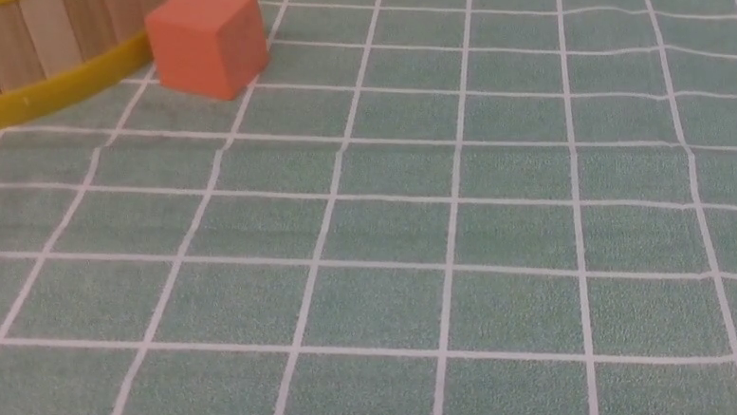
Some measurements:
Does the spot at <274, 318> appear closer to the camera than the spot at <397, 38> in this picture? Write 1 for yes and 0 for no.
1
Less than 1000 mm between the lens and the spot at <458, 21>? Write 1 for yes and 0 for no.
1
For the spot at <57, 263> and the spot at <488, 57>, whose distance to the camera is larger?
the spot at <488, 57>
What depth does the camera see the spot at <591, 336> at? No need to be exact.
around 284 mm
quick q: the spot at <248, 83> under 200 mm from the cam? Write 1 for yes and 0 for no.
0
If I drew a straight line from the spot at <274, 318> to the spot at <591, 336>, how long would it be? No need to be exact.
around 114 mm
